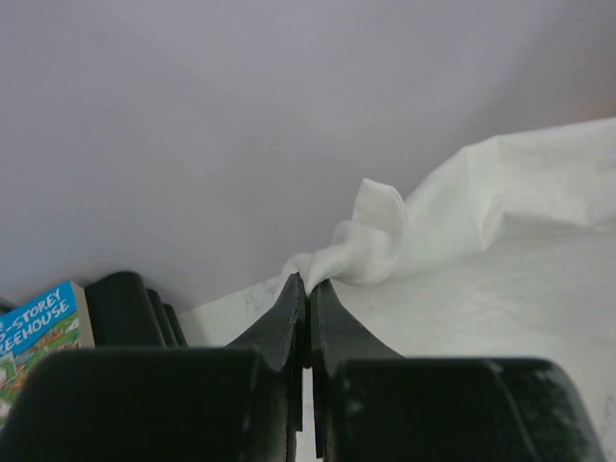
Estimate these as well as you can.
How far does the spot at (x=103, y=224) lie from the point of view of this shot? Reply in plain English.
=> The estimated depth of the spot at (x=103, y=224) from the camera is 477 mm.
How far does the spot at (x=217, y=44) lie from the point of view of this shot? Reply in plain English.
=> The estimated depth of the spot at (x=217, y=44) from the camera is 361 mm.
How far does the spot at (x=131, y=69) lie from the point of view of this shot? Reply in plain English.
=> The estimated depth of the spot at (x=131, y=69) from the camera is 350 mm.
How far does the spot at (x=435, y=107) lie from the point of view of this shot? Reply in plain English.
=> The estimated depth of the spot at (x=435, y=107) from the camera is 532 mm.
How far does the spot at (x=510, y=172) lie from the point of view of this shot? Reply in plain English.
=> The estimated depth of the spot at (x=510, y=172) from the camera is 359 mm.
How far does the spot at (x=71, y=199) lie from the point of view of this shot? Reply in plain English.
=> The estimated depth of the spot at (x=71, y=199) from the camera is 432 mm.
